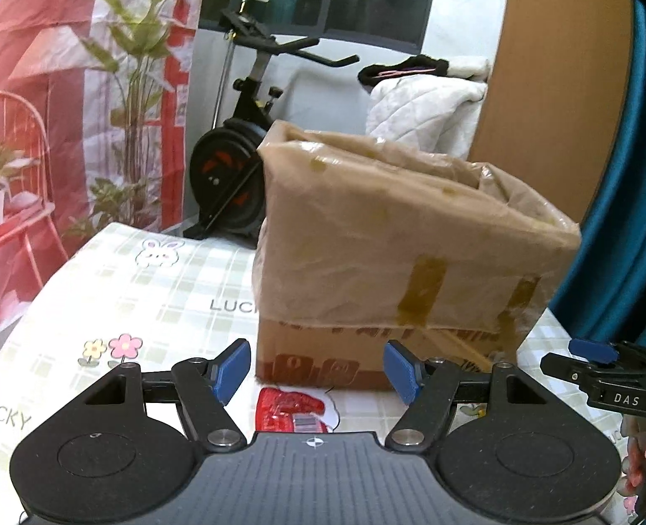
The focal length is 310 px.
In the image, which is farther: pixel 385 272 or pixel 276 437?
pixel 385 272

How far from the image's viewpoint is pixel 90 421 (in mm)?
53

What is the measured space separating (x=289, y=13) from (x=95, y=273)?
158.1cm

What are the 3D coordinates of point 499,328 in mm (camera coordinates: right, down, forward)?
(180, 66, 280)

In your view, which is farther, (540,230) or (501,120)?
(501,120)

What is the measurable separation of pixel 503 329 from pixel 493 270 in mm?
87

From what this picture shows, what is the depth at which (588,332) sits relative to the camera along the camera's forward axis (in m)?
0.53

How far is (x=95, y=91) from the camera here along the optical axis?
1.920 ft

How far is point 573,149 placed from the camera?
0.48 m

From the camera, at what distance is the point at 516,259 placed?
23.3 cm

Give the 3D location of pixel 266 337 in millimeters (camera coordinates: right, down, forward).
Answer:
(-50, 67, 272)

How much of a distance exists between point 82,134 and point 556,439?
988 mm

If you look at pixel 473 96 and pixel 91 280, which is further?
pixel 473 96

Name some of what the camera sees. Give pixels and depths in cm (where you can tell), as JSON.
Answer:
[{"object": "cardboard box", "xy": [406, 256], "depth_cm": 22.6}, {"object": "exercise bike", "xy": [243, 156], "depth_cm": 119.0}, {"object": "white quilted blanket", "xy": [423, 110], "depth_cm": 71.9}, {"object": "teal curtain", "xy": [627, 198]}, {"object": "counter", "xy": [126, 290], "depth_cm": 37.7}]

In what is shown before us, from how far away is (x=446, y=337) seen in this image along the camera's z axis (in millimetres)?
279

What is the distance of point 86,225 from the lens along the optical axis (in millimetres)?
751

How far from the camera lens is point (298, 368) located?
29.7 centimetres

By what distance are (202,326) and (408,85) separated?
81.4 centimetres
